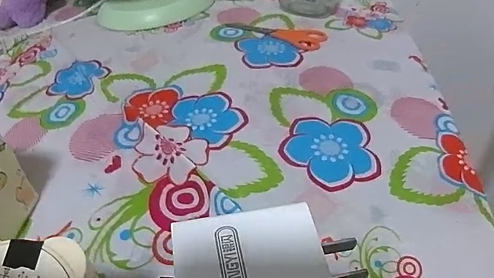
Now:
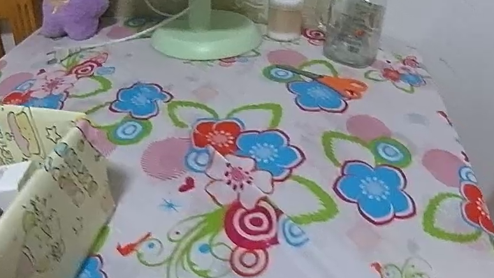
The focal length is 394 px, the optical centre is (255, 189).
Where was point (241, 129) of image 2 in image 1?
[179, 96]
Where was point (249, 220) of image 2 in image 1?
[177, 197]
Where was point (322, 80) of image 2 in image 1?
[276, 34]
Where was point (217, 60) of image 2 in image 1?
[162, 27]
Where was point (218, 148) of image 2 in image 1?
[150, 120]
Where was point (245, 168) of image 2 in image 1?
[178, 139]
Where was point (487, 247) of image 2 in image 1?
[472, 207]
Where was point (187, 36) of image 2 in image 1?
[132, 7]
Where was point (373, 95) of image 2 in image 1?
[334, 45]
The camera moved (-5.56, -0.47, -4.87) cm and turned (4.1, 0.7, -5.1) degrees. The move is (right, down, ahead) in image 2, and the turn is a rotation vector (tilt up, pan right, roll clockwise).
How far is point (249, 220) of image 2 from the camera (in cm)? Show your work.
In image 1: (177, 197)
Lens distortion: small
With the camera's turn undone = (177, 197) rotated by (-4.1, -0.7, 5.1) degrees = (170, 218)
Shift in x = 170 - 249 = -79 px
Pixels from centre = 170 - 255 = -85 px
Depth = (focal length * move right - pixels from centre * move ahead) / shift = (394 * (-5.56) - (-85) * (-4.87)) / (-79) = (-2190.64 - 413.95) / (-79) = -2604.59 / (-79) = 33.0 cm
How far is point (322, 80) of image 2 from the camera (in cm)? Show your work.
In image 1: (276, 34)
Lens distortion: too large to triangulate
Estimated depth: about 50.6 cm
